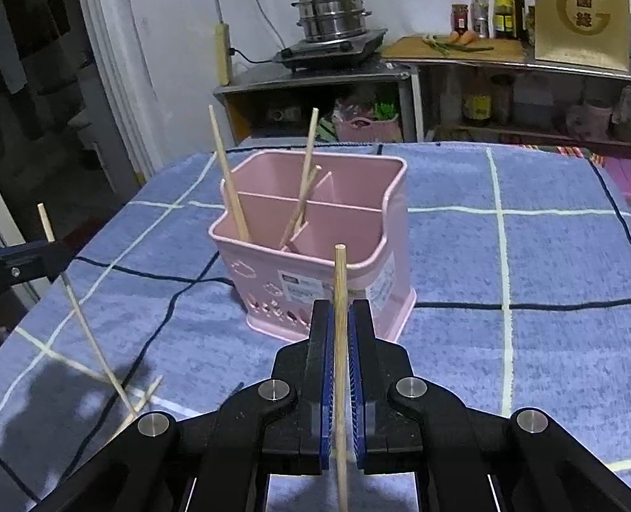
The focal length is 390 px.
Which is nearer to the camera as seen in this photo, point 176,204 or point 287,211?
point 287,211

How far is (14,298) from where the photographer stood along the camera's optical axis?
903 mm

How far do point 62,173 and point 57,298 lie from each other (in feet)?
10.206

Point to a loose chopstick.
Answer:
(142, 403)

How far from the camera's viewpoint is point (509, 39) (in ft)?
3.529

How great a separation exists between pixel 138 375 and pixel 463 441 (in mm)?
352

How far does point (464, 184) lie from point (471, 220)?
0.083 meters

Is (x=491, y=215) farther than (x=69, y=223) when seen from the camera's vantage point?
No

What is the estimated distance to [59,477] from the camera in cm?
25.4

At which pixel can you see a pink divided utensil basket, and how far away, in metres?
(276, 278), 0.299 metres

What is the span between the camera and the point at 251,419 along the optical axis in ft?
0.240

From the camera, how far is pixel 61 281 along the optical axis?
494 millimetres

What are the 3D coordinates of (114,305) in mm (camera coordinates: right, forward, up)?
(-245, 427, -65)

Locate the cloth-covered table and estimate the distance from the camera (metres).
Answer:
(559, 246), 0.357 metres

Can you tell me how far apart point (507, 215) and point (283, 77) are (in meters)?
1.058

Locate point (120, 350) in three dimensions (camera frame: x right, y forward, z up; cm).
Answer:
(-20.8, 37.0, -10.5)

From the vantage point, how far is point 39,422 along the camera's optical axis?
30.3cm

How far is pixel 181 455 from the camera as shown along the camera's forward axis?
0.069 metres

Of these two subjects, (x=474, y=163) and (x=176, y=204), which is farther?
(x=176, y=204)

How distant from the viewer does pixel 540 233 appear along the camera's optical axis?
38.0 centimetres
